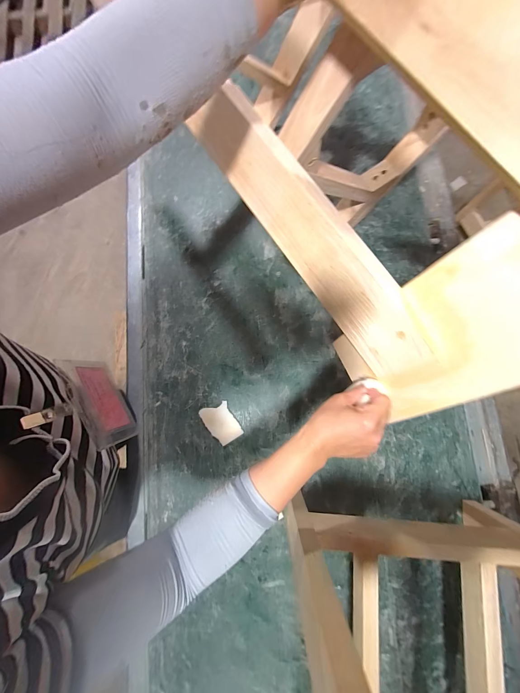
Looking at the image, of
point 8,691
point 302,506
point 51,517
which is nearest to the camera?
point 8,691

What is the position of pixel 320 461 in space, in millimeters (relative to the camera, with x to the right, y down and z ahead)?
(73, 139, 329)

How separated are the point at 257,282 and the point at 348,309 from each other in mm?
449

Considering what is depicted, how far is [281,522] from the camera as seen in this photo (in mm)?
661

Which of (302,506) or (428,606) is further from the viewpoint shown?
(428,606)

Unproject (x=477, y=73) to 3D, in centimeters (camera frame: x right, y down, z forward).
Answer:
(16.9, -21.2, 21.2)

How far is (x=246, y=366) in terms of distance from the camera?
2.339 ft

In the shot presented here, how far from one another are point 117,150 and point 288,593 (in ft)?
2.79

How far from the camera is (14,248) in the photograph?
1.57 metres

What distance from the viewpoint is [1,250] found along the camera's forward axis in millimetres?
1571

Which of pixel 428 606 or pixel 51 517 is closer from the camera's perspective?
pixel 51 517

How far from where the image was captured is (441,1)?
213mm

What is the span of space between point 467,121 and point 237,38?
19.9cm

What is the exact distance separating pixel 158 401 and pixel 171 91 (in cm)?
62.4

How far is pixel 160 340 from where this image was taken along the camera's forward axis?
0.73 metres

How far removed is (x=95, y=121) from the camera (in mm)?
204

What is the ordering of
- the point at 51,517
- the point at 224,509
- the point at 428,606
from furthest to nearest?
the point at 428,606 → the point at 224,509 → the point at 51,517

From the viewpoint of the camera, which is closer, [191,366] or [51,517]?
[51,517]

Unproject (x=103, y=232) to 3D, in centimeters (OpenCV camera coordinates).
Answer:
(-90.8, -65.9, 158.1)

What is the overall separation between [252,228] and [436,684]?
1.16m

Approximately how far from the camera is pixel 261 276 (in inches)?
29.71

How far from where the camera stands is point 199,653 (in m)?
0.62

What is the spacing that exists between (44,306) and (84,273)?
0.941ft
